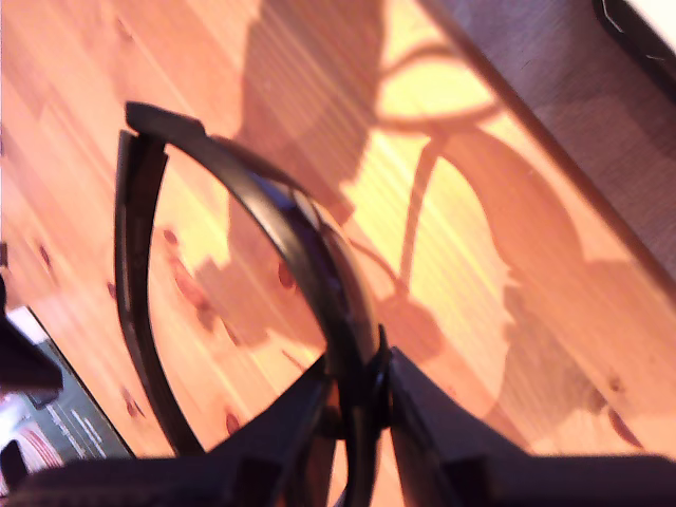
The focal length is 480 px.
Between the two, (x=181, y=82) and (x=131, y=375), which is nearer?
(x=181, y=82)

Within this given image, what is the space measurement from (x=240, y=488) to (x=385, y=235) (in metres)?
0.178

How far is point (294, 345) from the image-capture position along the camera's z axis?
0.962 ft

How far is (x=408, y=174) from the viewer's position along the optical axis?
21.1cm

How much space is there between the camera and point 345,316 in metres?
0.095

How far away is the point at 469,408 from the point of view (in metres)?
0.235

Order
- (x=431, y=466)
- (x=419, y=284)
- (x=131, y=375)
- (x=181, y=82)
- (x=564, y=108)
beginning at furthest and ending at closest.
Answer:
1. (x=564, y=108)
2. (x=131, y=375)
3. (x=181, y=82)
4. (x=419, y=284)
5. (x=431, y=466)

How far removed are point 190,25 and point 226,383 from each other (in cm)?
23.5

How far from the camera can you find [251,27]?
0.761 feet

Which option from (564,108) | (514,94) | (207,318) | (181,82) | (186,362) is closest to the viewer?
(514,94)

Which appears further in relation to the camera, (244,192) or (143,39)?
(143,39)

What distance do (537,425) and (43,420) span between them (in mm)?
456

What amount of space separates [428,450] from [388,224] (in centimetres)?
15.1

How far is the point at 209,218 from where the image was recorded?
0.298 metres

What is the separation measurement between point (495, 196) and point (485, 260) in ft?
0.092

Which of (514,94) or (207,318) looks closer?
(514,94)

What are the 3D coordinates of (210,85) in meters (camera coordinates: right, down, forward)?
(-0.073, -0.094, 0.260)

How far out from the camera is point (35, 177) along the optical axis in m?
0.410

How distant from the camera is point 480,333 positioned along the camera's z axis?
0.217 metres

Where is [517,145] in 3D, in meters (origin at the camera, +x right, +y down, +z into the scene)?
(0.065, -0.043, 0.181)

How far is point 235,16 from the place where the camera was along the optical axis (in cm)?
23.6

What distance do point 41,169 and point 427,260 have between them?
1.146 feet

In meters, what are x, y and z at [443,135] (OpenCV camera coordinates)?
(0.040, -0.051, 0.196)
